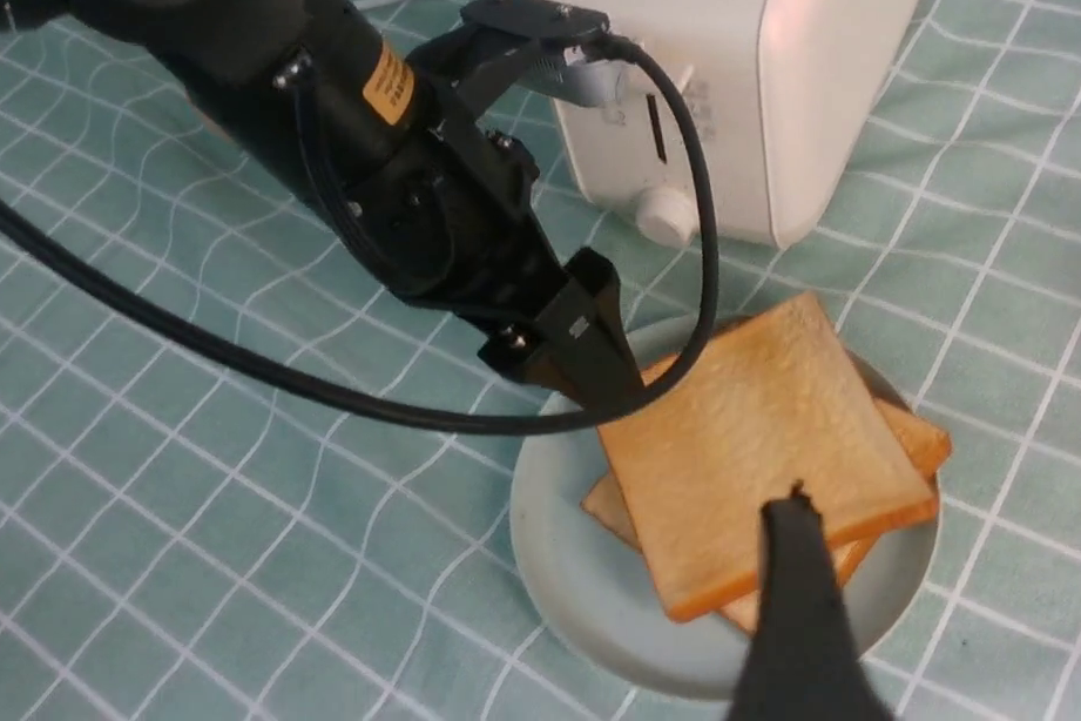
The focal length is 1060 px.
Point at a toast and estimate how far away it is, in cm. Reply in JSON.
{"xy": [769, 425], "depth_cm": 45.2}
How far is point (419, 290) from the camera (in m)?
0.370
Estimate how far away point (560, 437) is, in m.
0.512
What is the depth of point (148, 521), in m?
0.554
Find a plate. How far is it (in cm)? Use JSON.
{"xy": [586, 578], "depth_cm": 47.7}
